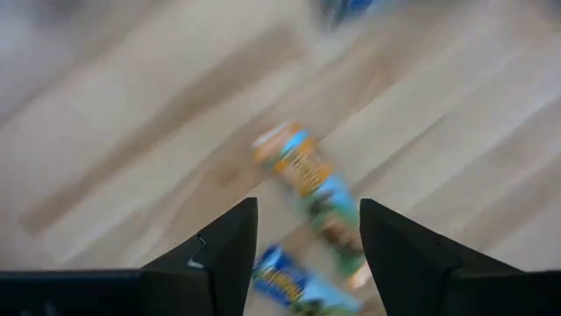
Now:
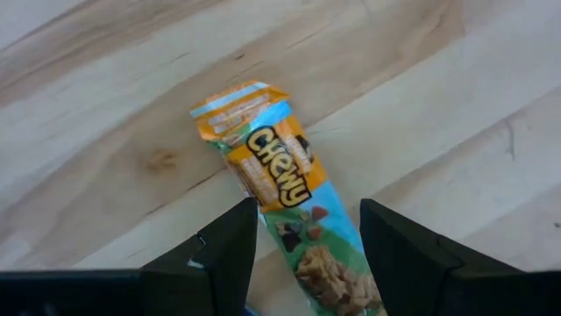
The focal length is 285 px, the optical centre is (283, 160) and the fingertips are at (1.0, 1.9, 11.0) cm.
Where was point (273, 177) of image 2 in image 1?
[300, 176]
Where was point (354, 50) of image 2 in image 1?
[337, 97]
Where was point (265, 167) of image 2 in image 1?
[294, 171]
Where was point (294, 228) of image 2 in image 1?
[314, 205]
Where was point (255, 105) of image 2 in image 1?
[285, 136]
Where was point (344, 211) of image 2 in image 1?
[344, 190]
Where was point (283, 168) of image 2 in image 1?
[305, 171]
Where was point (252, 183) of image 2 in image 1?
[287, 182]
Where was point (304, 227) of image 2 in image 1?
[320, 203]
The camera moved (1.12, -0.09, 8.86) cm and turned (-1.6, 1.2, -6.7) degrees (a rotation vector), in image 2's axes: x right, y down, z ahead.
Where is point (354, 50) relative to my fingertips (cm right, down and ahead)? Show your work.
Match in image 1: (337, 97)
Lens distortion: small
Corrected for the turn = (337, 97) rotated by (1.6, -1.2, 6.7) degrees = (339, 95)
Disparity in y = 95 − 50 = 45 px
Pixels from centre = 95 − 160 = -65 px
Depth = (focal length × move down − pixels from centre × move ahead) / disparity = (285 × (-0.09) − (-65) × 8.86) / 45 = (-25.65 − (-575.9)) / 45 = 550.25 / 45 = 12.2 cm
Right of the camera = (x − centre x) × depth / focal length = (354 − 283) × 12.2 / 285 = 3.0 cm
Down from the camera = (y − centre y) × depth / focal length = (50 − 160) × 12.2 / 285 = -4.7 cm
From the fingertips = (right, down, depth) − fingertips = (3.0, -4.7, 12.2) − (1.0, 1.9, 11.0) = (2.0, -6.6, 1.2) cm
Is that point where the fingertips would close? no
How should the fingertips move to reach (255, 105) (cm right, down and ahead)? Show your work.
Match in image 1: (285, 136)
Lens distortion: small
Corrected for the turn = (285, 136) rotated by (1.6, -1.2, 6.7) degrees = (282, 128)
Disparity in x = 282 − 255 = 27 px
Pixels from centre = 282 − 283 = -1 px
Depth = (focal length × move right − pixels from centre × move ahead) / disparity = (285 × 1.12 − (-1) × 8.86) / 27 = (319.2 − (-8.86)) / 27 = 328.06 / 27 = 12.2 cm
Right of the camera = (x − centre x) × depth / focal length = (255 − 283) × 12.2 / 285 = -1.2 cm
Down from the camera = (y − centre y) × depth / focal length = (105 − 160) × 12.2 / 285 = -2.4 cm
From the fingertips = (right, down, depth) − fingertips = (-1.2, -2.4, 12.2) − (1.0, 1.9, 11.0) = (-2.2, -4.3, 1.2) cm
Is that point where the fingertips would close? no
